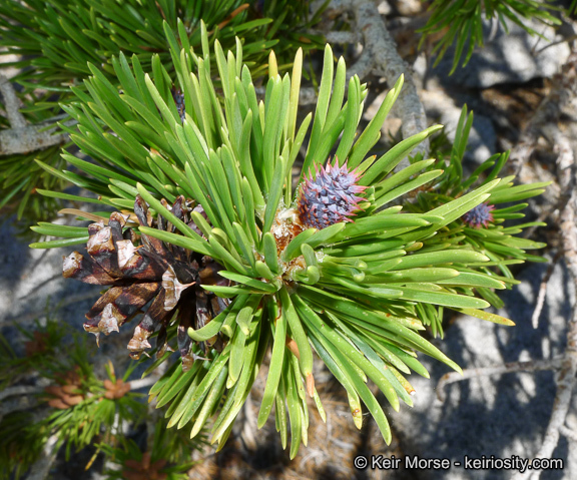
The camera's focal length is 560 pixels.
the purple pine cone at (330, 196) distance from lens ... 5.0 in
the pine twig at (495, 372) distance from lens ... 8.4 in
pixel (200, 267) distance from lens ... 5.3 in
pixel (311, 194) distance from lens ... 5.1 in
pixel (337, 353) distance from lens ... 5.0 in
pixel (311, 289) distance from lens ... 5.3 in
